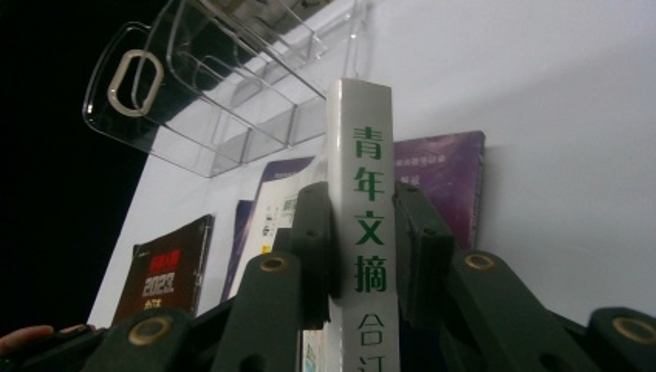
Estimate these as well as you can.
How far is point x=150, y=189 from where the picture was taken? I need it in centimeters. 56.9cm.
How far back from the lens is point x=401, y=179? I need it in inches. 7.5in.
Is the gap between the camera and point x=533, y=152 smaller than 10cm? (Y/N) N.
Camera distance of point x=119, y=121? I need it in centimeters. 34.9cm.
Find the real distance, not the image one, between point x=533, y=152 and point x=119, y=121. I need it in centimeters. 37.1cm.
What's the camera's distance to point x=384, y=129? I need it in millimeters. 102mm.
